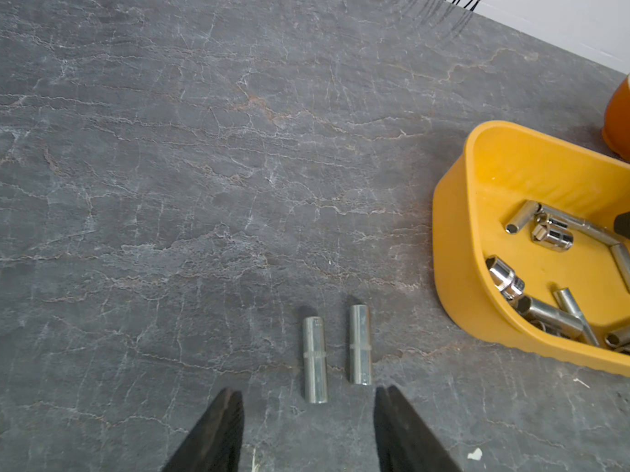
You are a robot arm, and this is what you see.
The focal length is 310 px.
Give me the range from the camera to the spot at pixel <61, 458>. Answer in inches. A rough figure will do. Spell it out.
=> Six inches
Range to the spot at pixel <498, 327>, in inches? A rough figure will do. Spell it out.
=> Eight inches
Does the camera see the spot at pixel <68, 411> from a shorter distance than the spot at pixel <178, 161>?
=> Yes
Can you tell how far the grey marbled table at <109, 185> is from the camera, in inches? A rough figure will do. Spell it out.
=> Nine inches
